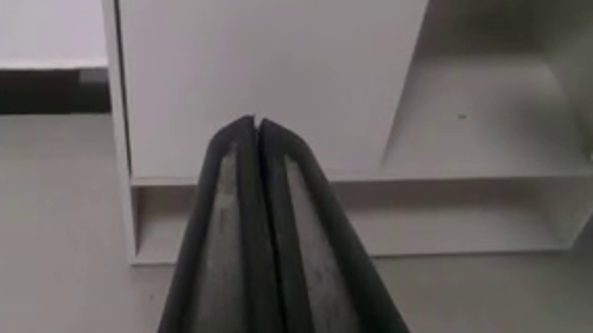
1. In the actual world, the surface at <36, 244> is how far from the surface at <275, 55>? No need to be exact.
The distance is about 352 mm.
2. please estimate depth for the surface at <591, 175>
No need to be exact.
Approximately 709 mm.
3. What's the distance to the surface at <36, 244> from the camera position? No need to be exact.
Roughly 695 mm.
4. I want to know how far the surface at <182, 127> is from the camera. No need to be exact.
Roughly 567 mm.
5. In this picture, how far from the camera is the surface at <275, 55>? No need to be exact.
532 mm or so.
